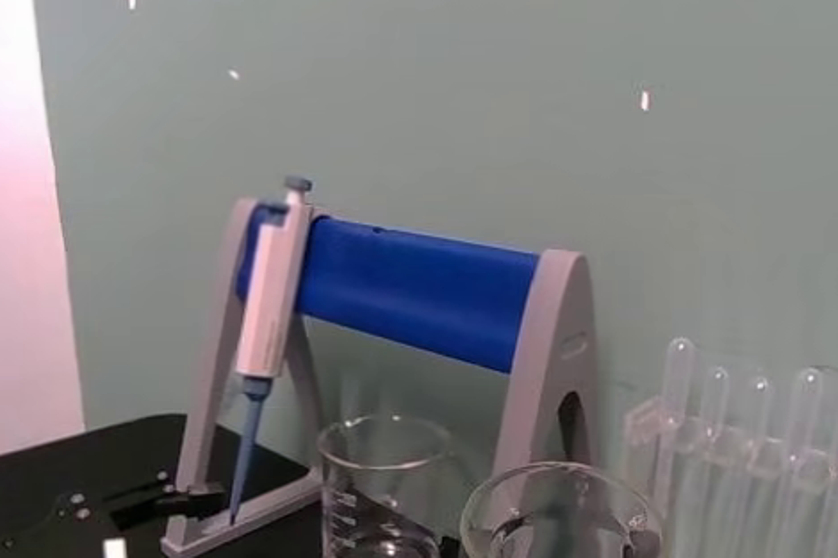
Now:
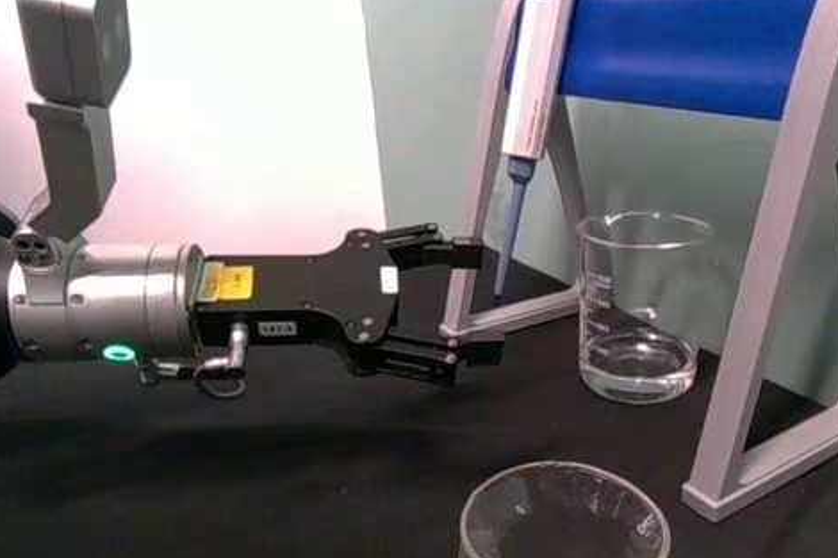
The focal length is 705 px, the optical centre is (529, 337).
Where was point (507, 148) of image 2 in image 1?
[242, 366]
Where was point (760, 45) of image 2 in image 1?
[487, 302]
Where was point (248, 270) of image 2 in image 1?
out of view
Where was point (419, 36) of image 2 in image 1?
[130, 200]
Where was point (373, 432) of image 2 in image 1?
out of view
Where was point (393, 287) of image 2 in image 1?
out of view
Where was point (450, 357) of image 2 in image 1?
out of view
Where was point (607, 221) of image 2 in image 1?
[347, 425]
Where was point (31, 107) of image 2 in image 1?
out of view
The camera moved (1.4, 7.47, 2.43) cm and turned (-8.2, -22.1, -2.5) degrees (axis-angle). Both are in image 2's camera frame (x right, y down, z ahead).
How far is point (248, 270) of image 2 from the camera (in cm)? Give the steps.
Same point in image 1: out of view, so can't triangulate
Depth ≈ 35.1 cm
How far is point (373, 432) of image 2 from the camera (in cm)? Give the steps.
Same point in image 1: out of view, so can't triangulate
Depth ≈ 46.3 cm
